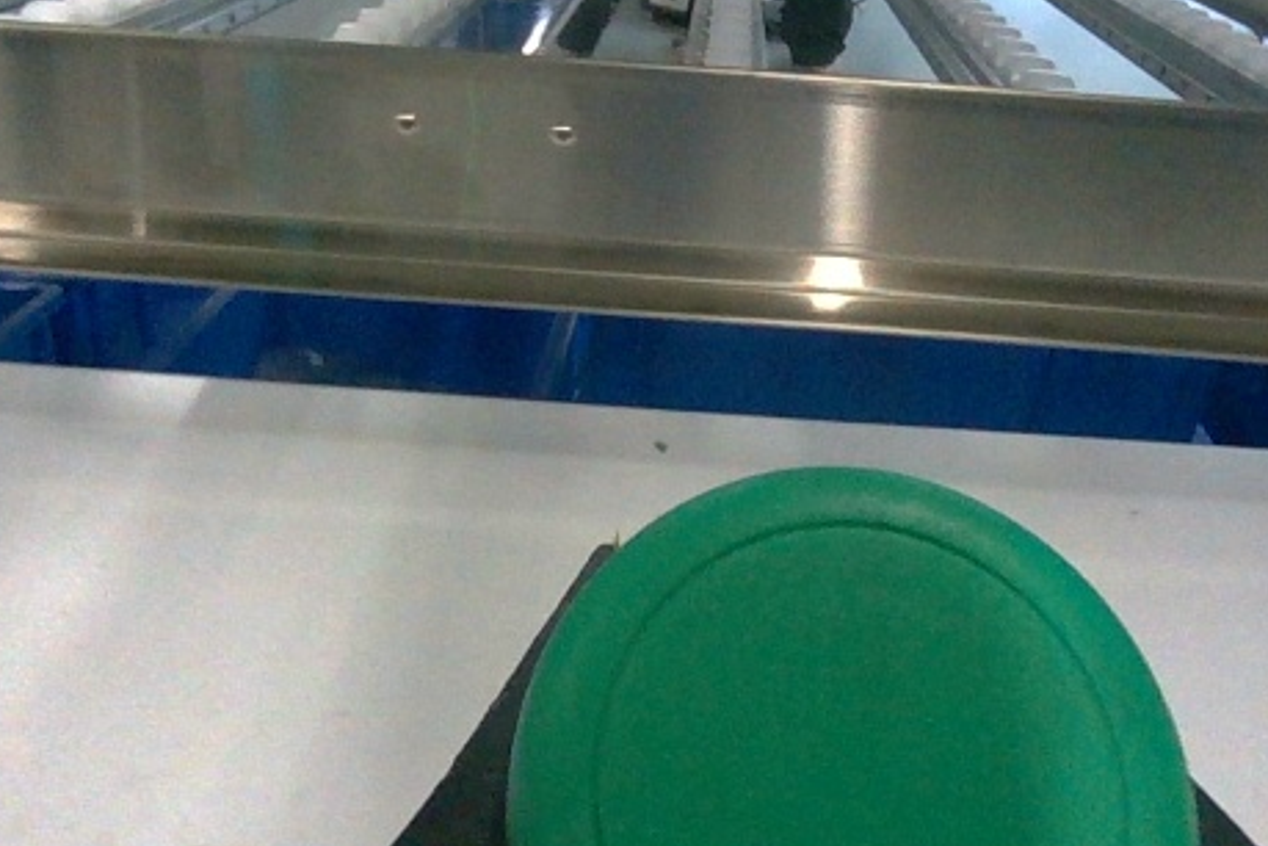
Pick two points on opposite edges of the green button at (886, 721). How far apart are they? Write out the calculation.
Real size ≈ 4.0 cm
Edge pixels: (517, 721), (1172, 721)
Size in the image = 1172 - 517 = 655 px
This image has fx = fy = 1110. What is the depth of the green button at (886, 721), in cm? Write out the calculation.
Depth = focal length * real size / size in the image = 1110 * 4.0 / 655 = 6.8 cm
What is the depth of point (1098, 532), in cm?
45.3
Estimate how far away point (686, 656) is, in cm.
6.7
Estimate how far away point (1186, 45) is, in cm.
67.7
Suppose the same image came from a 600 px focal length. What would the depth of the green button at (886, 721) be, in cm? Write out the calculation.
Depth = focal length * real size / size in the image = 600 * 4.0 / 655 = 3.7 cm
